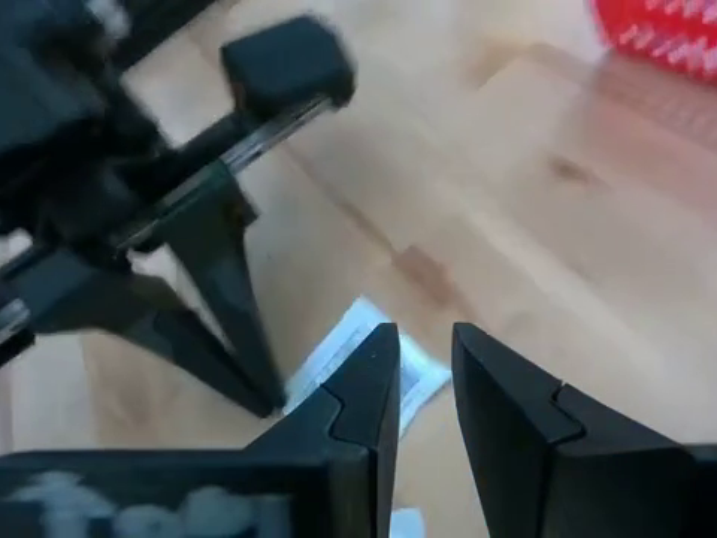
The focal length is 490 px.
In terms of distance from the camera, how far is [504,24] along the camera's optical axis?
24.0 centimetres

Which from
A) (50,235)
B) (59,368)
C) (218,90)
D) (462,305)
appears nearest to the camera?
(50,235)

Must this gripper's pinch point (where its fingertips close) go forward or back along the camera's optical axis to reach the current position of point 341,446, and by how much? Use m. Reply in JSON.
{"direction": "back", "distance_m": 0.050}

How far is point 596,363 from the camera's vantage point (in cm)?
13.9

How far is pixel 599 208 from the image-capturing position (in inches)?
6.50

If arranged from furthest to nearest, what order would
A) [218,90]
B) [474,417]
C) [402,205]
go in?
[218,90] → [402,205] → [474,417]

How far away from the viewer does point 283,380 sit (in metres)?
0.185

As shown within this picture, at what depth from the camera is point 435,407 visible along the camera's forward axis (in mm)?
154

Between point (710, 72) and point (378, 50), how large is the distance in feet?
0.556

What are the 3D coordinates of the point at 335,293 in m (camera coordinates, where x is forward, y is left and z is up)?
(0.196, 0.009, -0.010)

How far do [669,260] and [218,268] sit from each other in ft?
0.472

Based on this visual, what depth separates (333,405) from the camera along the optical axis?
0.227 ft

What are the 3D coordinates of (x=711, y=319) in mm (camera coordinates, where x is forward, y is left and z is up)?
(132, -100, -14)

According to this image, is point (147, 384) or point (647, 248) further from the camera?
point (147, 384)

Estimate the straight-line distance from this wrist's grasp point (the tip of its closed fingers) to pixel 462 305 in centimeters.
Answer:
6.4

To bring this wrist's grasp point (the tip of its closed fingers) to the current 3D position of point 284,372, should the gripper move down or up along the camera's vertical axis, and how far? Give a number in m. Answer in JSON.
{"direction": "down", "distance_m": 0.021}

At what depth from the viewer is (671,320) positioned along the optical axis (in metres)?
0.136

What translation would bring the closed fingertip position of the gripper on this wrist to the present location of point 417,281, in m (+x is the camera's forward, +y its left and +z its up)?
(0.074, -0.005, 0.013)

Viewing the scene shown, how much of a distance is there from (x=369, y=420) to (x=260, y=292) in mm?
157

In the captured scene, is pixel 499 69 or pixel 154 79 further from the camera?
pixel 154 79

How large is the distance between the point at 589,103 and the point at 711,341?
10.7 cm

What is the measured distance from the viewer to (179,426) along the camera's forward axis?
19.5 cm

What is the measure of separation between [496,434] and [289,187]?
18.6cm

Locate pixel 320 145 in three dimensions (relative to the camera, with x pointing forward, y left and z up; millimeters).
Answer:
(253, 19, 63)

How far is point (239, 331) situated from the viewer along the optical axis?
170 millimetres

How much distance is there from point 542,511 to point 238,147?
149mm

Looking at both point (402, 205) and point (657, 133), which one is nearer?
point (657, 133)
